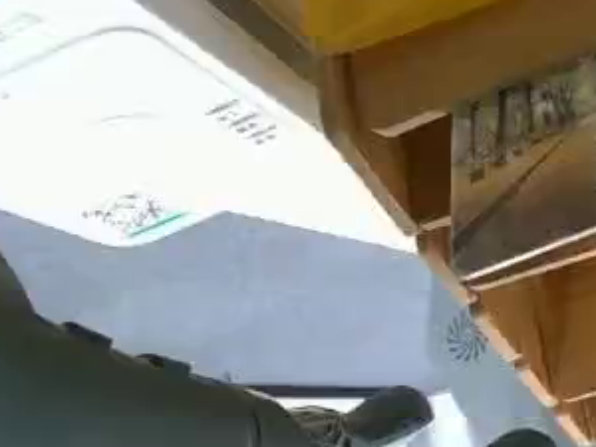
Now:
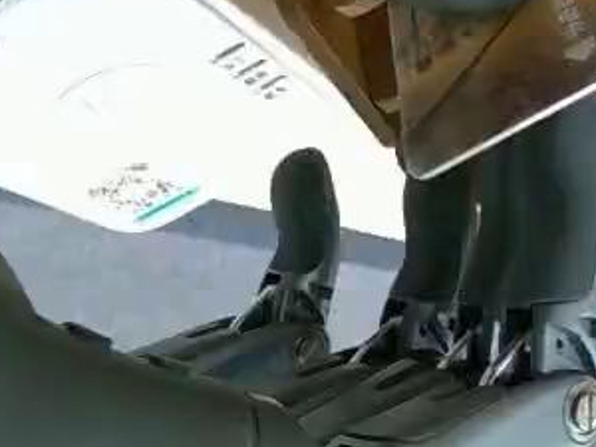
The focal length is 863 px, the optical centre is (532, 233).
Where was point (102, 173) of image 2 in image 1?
[96, 199]
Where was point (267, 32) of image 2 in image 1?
[260, 90]
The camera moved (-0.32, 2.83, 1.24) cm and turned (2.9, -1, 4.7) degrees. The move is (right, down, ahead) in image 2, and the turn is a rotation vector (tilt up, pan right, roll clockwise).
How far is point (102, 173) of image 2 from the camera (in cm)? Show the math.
In image 1: (96, 199)
Lens distortion: small
Without the rotation = (96, 199) rotated by (-2.9, 1, -4.7) degrees = (115, 278)
Parallax in y = 278 - 173 = 105 px
Pixels from centre = 278 - 233 = 45 px
Depth = (focal length · move down - pixels from centre · move ahead) / parallax = (863 · 2.83 - 45 · 1.24) / 105 = (2442.29 - 55.8) / 105 = 2386.49 / 105 = 22.7 cm
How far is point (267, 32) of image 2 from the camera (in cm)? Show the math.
In image 1: (260, 90)
Lens distortion: small
Without the rotation = (260, 90) rotated by (-2.9, 1, -4.7) degrees = (269, 157)
Parallax in y = 157 - 32 = 125 px
Pixels from centre = 157 - 233 = -76 px
Depth = (focal length · move down - pixels from centre · move ahead) / parallax = (863 · 2.83 - (-76) · 1.24) / 125 = (2442.29 - (-94.24)) / 125 = 2536.53 / 125 = 20.3 cm
